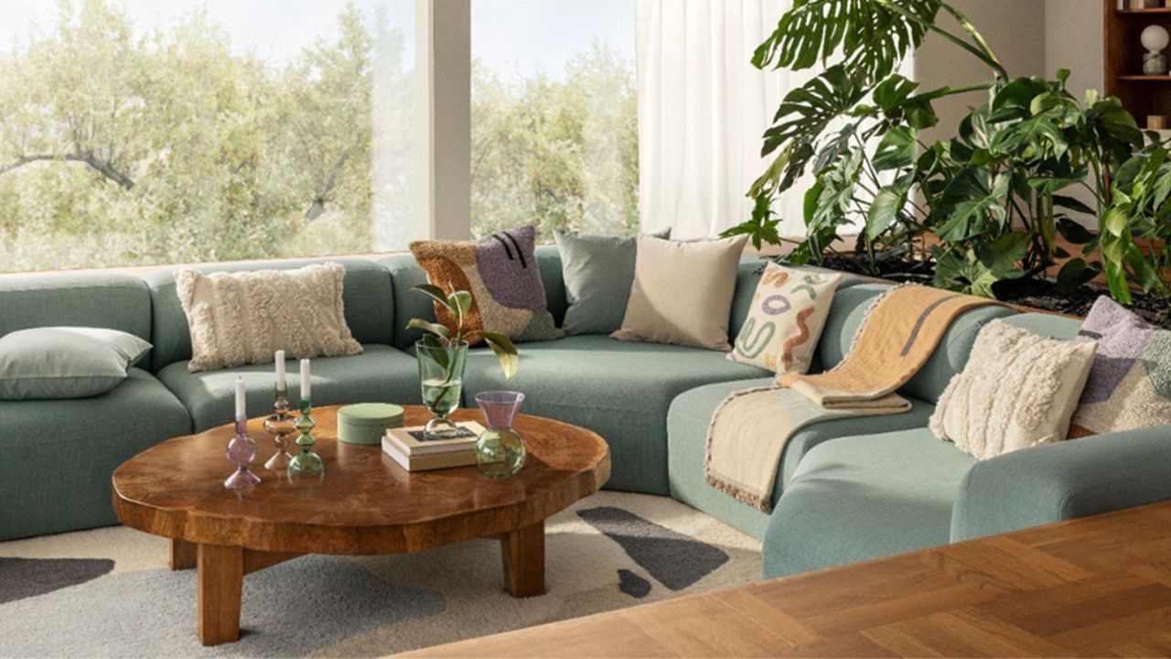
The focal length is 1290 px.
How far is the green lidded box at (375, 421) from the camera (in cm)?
339.1
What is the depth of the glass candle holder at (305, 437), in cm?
311.7
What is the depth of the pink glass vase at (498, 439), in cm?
311.1
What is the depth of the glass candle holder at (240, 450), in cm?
299.2
